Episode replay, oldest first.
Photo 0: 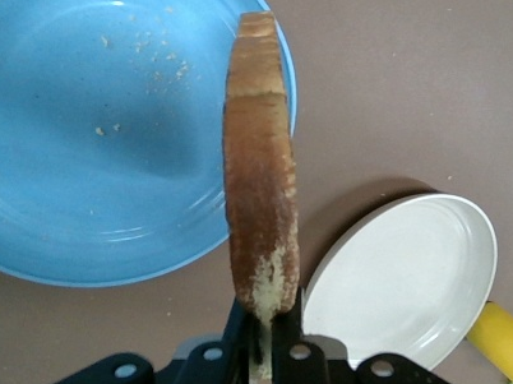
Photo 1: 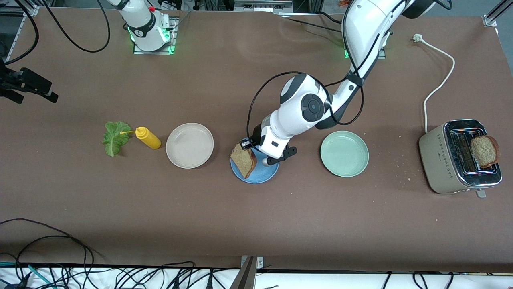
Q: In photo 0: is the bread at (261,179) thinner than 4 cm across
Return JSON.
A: {"estimate": true}
